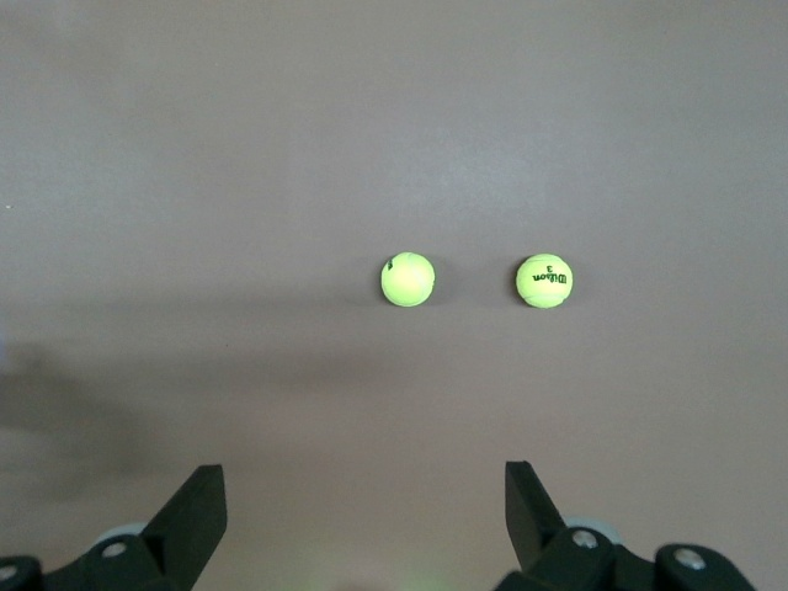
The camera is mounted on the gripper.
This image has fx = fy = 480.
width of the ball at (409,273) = 6.3 cm
